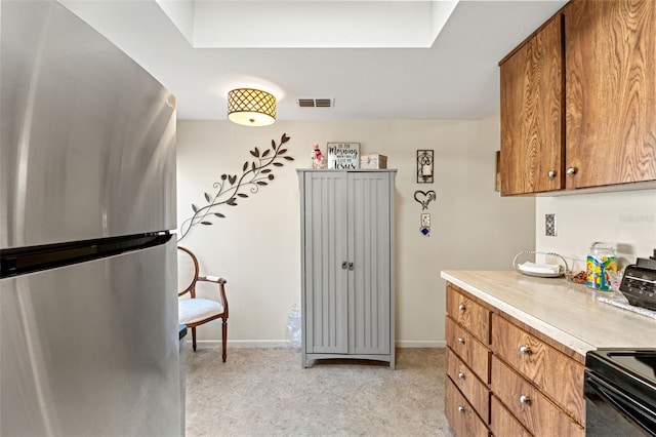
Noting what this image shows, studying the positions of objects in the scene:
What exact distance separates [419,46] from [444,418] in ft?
7.62

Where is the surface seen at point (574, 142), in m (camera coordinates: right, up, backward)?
(1.09, 0.34, -1.35)

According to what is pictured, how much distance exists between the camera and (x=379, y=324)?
2676 mm

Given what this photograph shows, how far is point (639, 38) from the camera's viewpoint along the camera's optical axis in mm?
1069

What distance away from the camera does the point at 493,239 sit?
3150mm

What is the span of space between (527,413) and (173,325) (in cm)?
127

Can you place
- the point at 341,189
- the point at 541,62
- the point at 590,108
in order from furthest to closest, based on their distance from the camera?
the point at 341,189 > the point at 541,62 > the point at 590,108

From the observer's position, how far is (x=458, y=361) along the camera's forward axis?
1721 millimetres

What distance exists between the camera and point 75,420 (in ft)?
1.63

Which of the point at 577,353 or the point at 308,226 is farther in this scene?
the point at 308,226

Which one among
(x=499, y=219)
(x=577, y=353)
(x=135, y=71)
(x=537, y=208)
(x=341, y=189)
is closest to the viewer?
(x=135, y=71)

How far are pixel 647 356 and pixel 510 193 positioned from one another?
1.17 metres

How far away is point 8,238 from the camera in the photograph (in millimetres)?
388

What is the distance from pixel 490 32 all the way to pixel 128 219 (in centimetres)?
183

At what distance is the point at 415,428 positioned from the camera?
194 cm

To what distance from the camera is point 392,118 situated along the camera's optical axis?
3.06 metres

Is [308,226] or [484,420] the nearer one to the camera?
[484,420]

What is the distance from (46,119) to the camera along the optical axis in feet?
1.45

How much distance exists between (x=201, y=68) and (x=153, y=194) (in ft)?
5.18

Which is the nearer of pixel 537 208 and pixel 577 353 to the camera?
pixel 577 353

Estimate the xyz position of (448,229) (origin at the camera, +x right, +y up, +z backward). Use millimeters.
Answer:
(1231, -110, -3127)

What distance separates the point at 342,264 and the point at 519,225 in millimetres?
1935

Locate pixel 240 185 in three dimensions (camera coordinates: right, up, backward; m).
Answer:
(-0.89, 0.34, -3.12)
